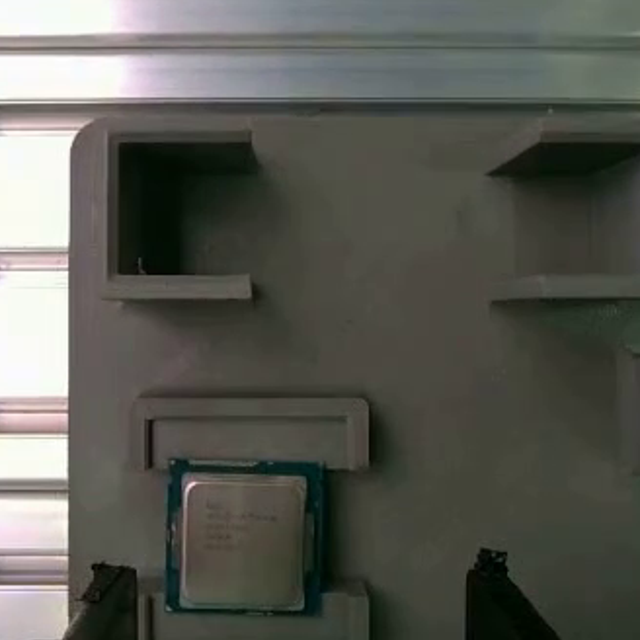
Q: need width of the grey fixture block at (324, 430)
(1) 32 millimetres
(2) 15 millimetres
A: 2
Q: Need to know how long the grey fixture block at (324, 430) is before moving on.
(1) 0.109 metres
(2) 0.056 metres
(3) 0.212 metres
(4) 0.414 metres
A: 2
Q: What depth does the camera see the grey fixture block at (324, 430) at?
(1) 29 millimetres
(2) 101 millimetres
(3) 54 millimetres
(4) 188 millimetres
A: 4
